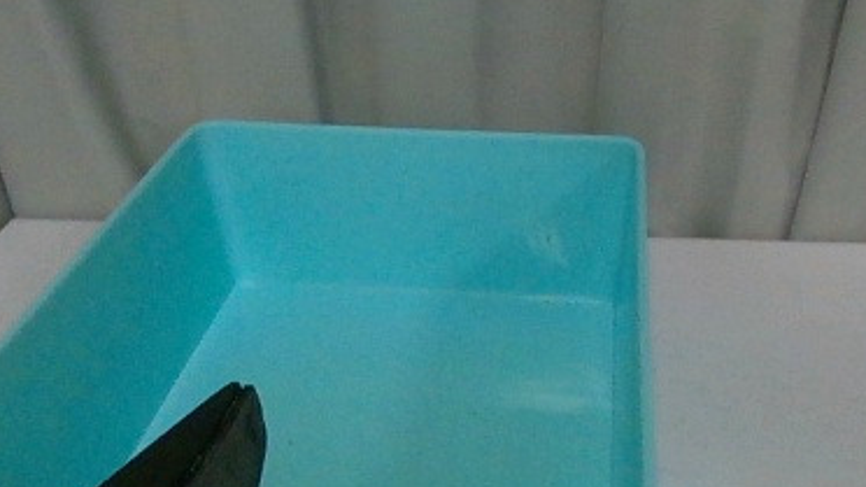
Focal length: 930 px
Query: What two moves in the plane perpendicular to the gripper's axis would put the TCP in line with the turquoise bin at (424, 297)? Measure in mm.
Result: You'd move 74 mm left and 247 mm down.
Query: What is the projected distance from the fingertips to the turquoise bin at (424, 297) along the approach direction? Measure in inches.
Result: The turquoise bin at (424, 297) is 14.0 in ahead.
